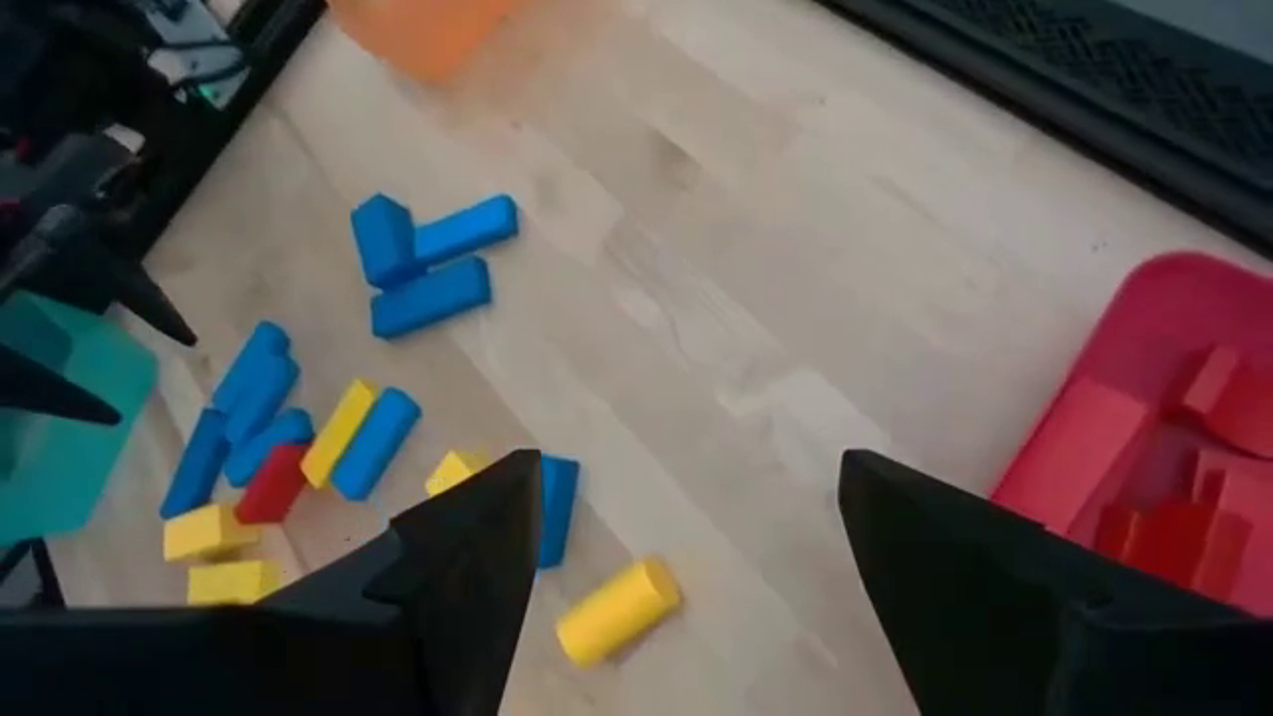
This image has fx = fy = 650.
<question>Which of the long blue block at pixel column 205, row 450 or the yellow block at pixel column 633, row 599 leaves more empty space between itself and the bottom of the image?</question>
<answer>the long blue block</answer>
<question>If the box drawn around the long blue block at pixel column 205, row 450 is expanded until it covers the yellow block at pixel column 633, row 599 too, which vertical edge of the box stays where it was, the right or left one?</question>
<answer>left</answer>
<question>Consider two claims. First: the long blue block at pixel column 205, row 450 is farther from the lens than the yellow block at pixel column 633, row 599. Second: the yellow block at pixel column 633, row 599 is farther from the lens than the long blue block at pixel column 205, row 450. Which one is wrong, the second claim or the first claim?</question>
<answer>the second claim</answer>
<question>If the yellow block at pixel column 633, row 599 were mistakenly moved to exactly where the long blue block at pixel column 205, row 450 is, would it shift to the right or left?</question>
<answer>left</answer>
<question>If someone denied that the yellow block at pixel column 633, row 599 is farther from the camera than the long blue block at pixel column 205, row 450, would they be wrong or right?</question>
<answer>right</answer>
